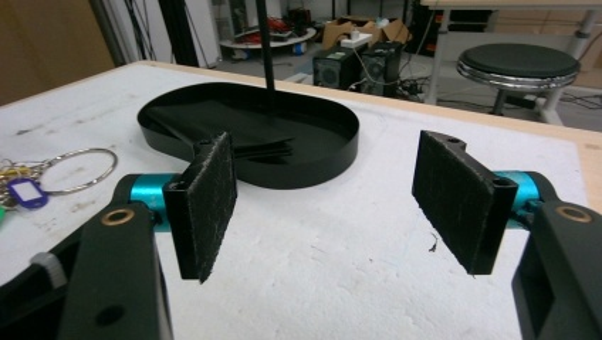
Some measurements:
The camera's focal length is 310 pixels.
- camera range to the tray @ x=341, y=152: 30 cm
- the tray @ x=341, y=152 / the point at x=74, y=225 distance: 25 cm
- the point at x=108, y=23 to the point at x=253, y=92 dist: 174 cm
- farther object (the point at x=284, y=65 | the point at x=253, y=92): the point at x=284, y=65
- 3D distance between the point at x=280, y=33 and the point at x=20, y=47: 187 cm
- the point at x=20, y=47 vs the point at x=280, y=33 nearer: the point at x=20, y=47
- the point at x=108, y=23 depth: 169 cm
